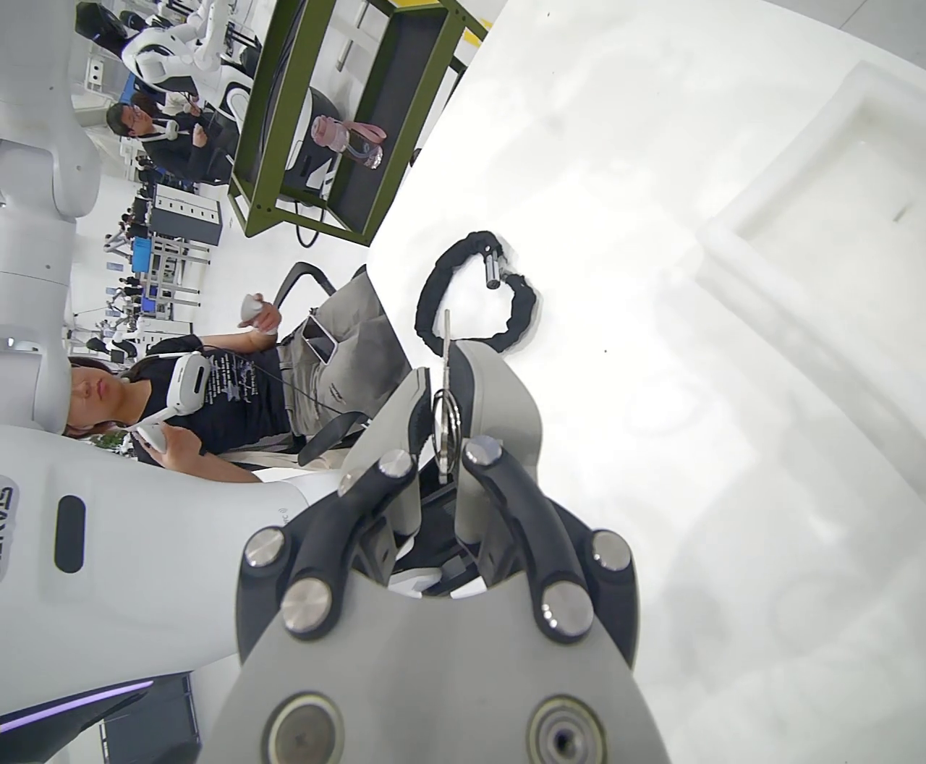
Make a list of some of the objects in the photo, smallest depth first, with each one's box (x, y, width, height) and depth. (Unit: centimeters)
white vr headset: [128, 351, 83, 81], 76.6 cm
black office chair: [221, 262, 146, 209], 82.7 cm
green utility cart: [229, 0, 258, 245], 95.9 cm
smartphone: [302, 315, 36, 50], 96.8 cm
pink water bottle: [310, 116, 76, 53], 104.6 cm

